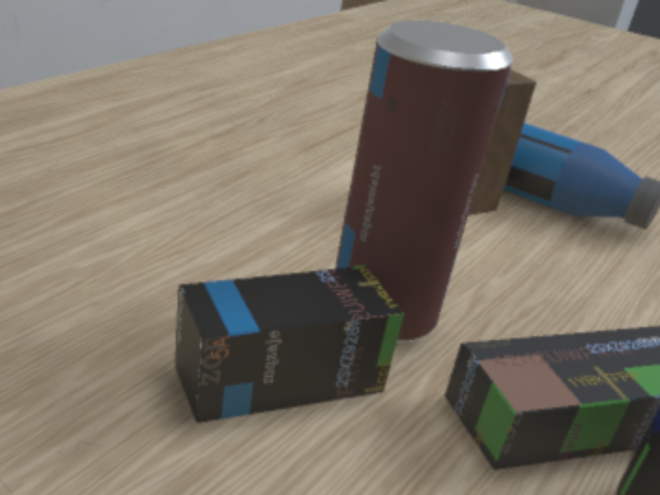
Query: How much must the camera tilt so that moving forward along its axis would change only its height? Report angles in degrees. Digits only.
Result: 61
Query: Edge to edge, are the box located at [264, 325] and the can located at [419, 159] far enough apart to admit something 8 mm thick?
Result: No
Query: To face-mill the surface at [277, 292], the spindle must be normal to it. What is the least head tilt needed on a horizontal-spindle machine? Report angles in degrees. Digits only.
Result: 90
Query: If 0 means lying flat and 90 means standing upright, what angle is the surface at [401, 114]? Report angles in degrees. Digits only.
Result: 90
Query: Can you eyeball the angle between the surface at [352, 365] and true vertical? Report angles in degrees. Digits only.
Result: 0
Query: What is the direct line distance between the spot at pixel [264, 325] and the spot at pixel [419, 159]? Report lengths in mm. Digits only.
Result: 90
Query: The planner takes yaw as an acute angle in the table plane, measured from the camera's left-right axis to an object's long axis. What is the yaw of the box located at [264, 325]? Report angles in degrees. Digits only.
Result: 24
